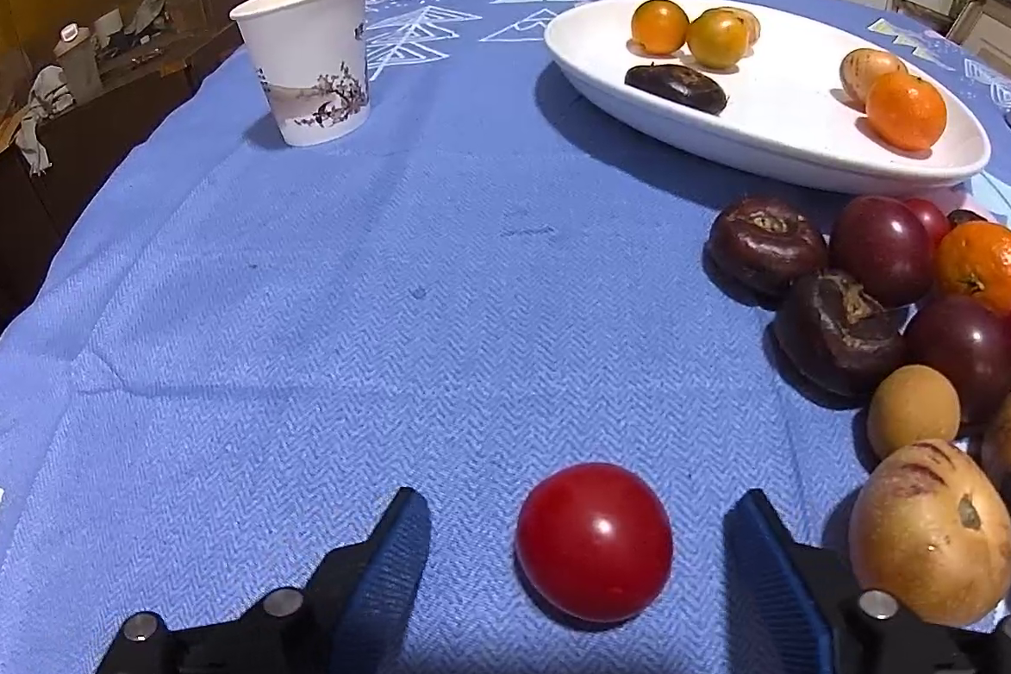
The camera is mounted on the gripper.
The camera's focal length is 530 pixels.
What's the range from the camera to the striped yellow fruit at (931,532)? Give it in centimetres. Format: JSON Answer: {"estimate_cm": 8.7}
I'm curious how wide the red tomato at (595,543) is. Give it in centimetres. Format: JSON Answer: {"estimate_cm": 3.1}
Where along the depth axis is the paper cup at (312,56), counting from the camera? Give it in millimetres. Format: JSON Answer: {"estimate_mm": 197}
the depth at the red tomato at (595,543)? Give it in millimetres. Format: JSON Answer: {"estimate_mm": 93}
